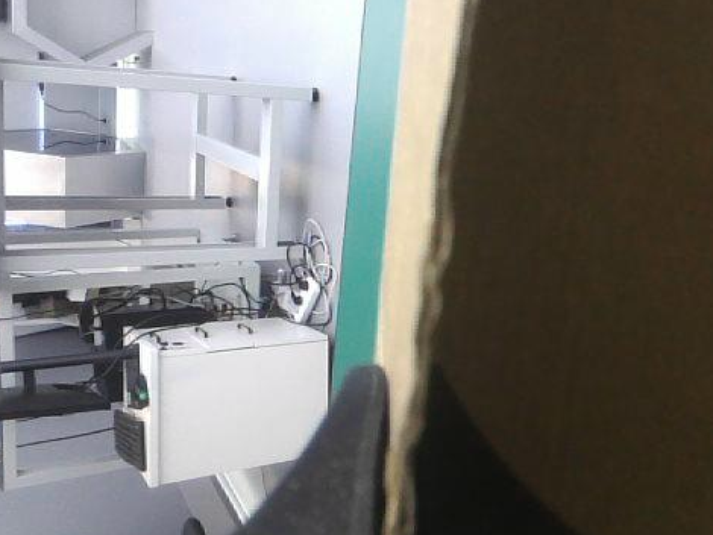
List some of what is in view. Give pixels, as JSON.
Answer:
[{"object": "board", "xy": [668, 199]}]

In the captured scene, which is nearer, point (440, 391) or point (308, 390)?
point (440, 391)

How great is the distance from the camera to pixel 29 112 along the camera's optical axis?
4.517 m

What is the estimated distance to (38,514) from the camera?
3.170m

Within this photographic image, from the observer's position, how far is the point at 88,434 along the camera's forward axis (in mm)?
2752

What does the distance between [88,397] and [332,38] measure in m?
1.259

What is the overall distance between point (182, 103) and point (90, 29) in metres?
1.119

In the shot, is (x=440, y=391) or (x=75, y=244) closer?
(x=440, y=391)

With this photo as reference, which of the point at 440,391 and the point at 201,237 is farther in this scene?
the point at 201,237

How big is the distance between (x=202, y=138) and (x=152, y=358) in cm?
120.5

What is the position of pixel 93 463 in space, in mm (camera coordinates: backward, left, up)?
(-2604, 872, -648)

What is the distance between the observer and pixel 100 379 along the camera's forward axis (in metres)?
2.331

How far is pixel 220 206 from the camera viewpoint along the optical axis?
3.075 metres

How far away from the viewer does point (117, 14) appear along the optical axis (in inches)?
162.35

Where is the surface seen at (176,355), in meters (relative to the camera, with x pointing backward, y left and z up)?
(-2.114, 0.493, -0.241)

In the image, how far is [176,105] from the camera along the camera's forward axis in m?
3.437

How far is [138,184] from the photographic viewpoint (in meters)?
3.815

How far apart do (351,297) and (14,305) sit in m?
2.181
